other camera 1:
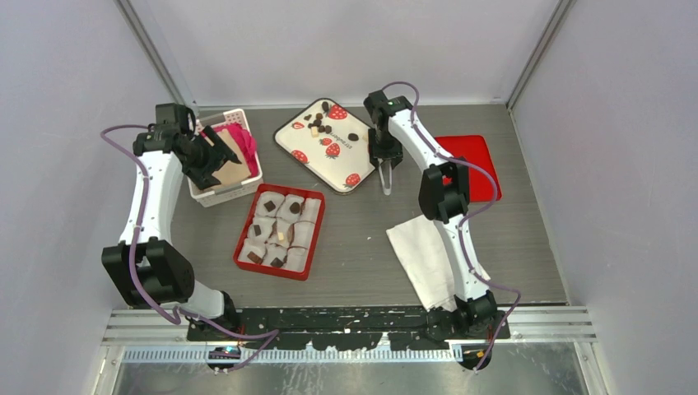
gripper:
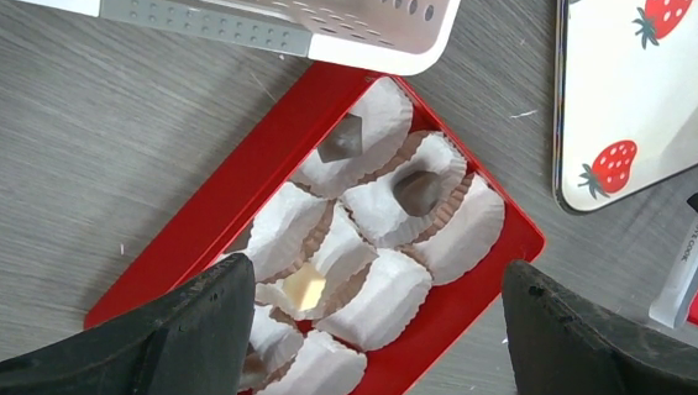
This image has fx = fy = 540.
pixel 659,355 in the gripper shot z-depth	0.075 metres
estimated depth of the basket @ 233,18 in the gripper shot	0.209 metres
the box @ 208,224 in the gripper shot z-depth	0.298 metres
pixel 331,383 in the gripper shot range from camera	0.415 metres
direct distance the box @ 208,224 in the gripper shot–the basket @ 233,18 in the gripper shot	0.126 metres
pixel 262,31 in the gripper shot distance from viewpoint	0.215 metres
